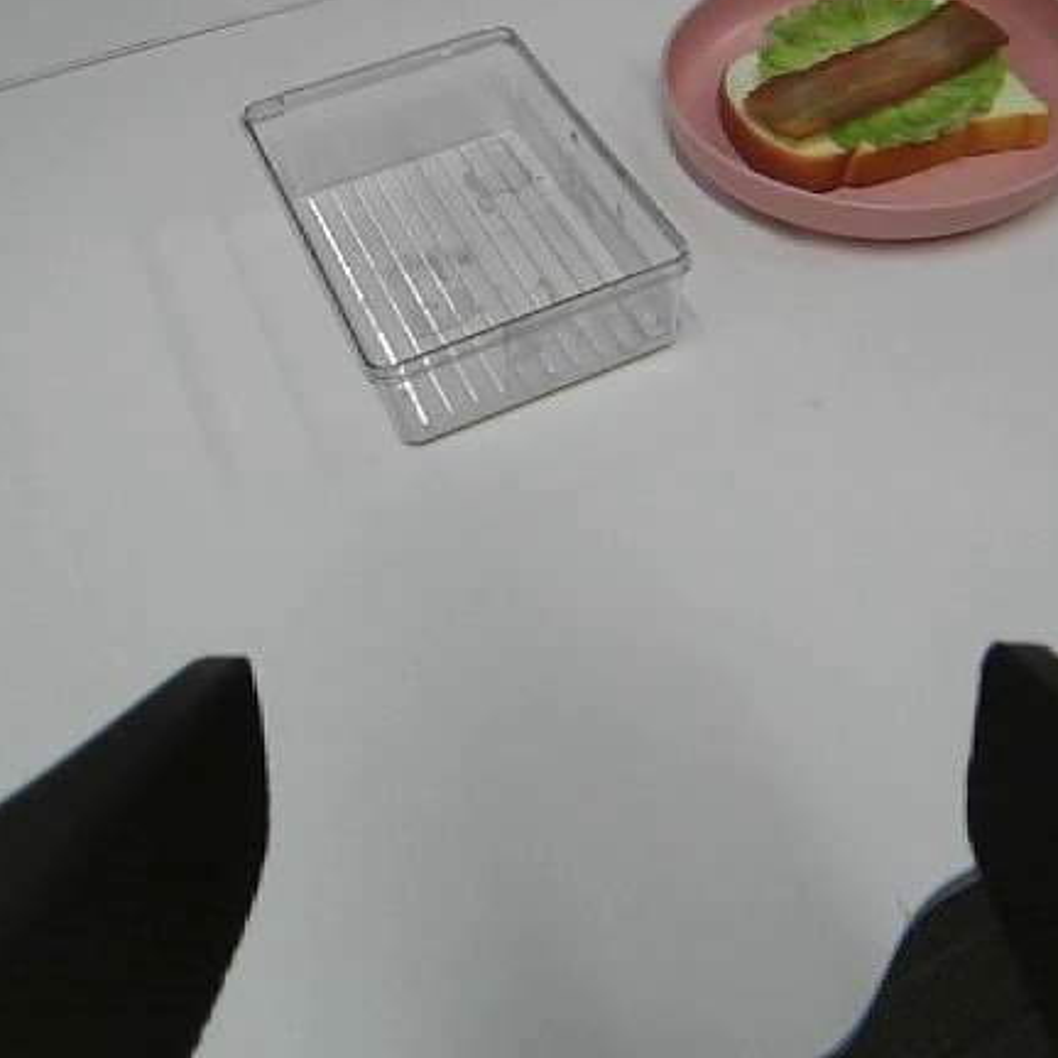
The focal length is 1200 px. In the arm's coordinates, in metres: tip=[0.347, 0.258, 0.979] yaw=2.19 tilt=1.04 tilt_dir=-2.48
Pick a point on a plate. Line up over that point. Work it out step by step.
Plate: pixel (887, 214)
Going straight down, the gripper lands: below the image
Error right in the image ≈ 0.109 m
Error up in the image ≈ 0.340 m
Image right, in the arm's axes = (cos(yaw), sin(yaw)) = (cos(2.19), sin(2.19)) = (-0.580, 0.814)
Image up, in the arm's axes = (-sin(yaw), cos(yaw)) = (-0.814, -0.580)
Move = error right × image right + error up × image up = 0.109 × (-0.580, 0.814) + 0.340 × (-0.814, -0.580) = (-0.340, -0.108) m
New position = tip + move = (0.347, 0.258) + (-0.340, -0.108) = (0.007, 0.150) m
Distance to move = √((-0.340)² + (-0.108)²) = 0.357 m
Lined up before the move (within 0.02 m)? 0.357 ≥ 0.02, so no
